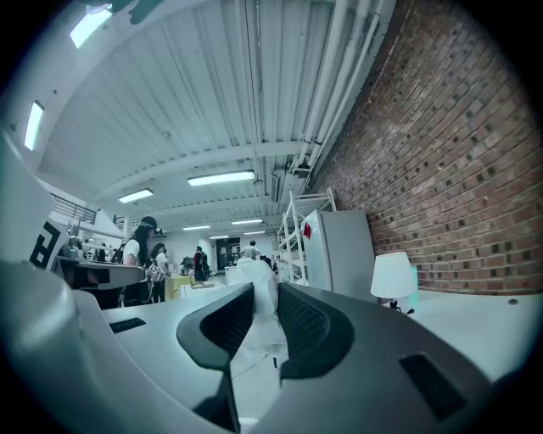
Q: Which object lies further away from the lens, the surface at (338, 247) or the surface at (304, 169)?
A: surface at (304, 169)
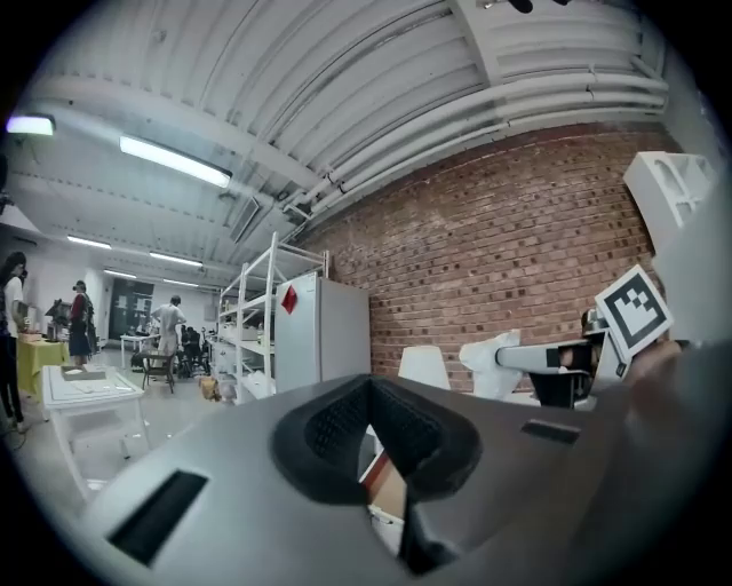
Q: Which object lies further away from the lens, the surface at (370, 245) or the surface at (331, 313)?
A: surface at (370, 245)
